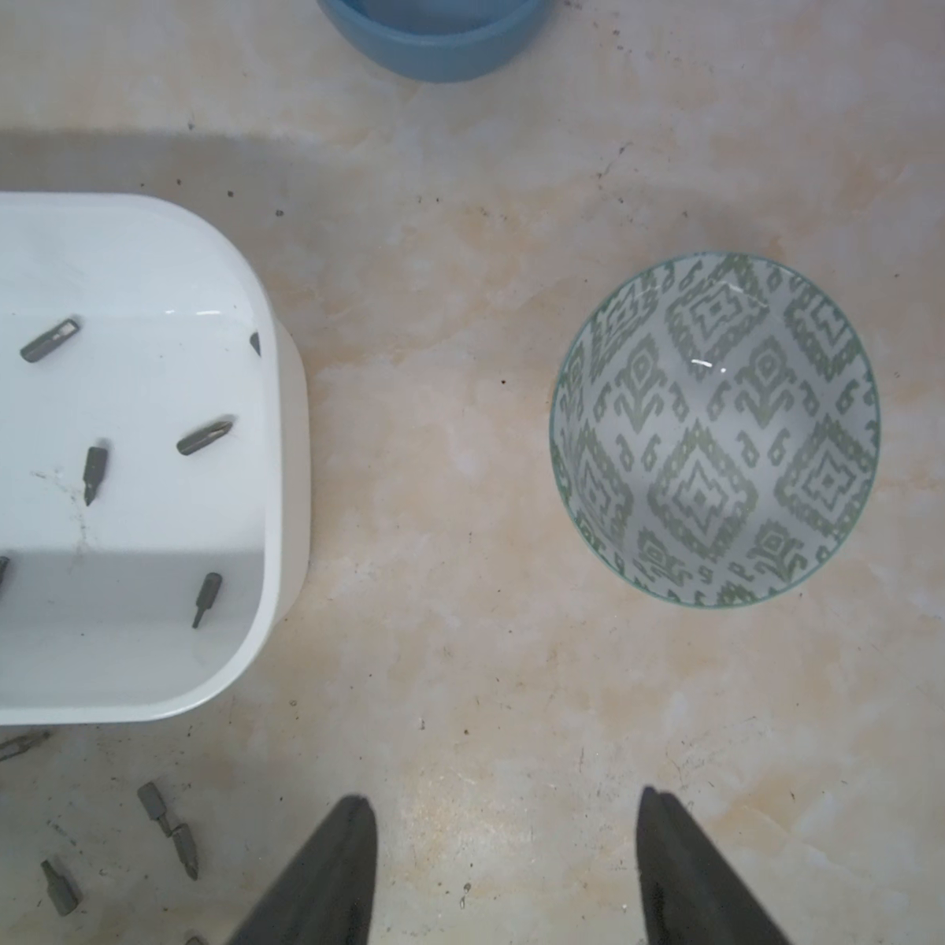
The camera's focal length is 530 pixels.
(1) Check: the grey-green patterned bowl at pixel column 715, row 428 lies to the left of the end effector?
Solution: No.
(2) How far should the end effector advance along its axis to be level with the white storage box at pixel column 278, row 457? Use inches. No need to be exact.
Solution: 4 inches.
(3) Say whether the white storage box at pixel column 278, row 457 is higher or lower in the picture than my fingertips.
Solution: Higher.
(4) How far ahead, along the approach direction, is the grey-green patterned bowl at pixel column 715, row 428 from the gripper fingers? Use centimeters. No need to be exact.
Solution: 16 centimeters.
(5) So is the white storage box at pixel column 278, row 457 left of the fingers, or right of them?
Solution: Left.
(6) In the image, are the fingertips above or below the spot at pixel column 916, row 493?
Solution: Below.
